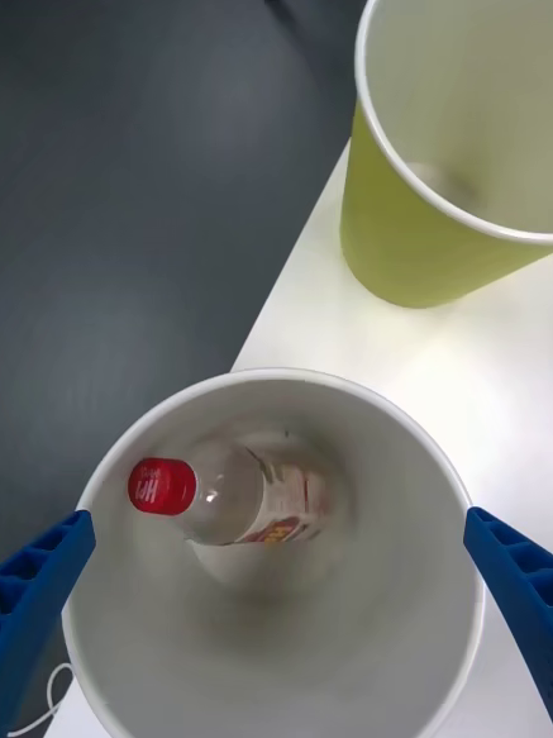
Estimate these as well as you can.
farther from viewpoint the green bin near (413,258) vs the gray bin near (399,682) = The green bin.
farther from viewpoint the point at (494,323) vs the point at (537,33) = The point at (494,323).
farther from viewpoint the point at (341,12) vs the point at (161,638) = The point at (341,12).
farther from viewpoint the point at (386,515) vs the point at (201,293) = The point at (201,293).
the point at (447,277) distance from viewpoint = 371 millimetres.
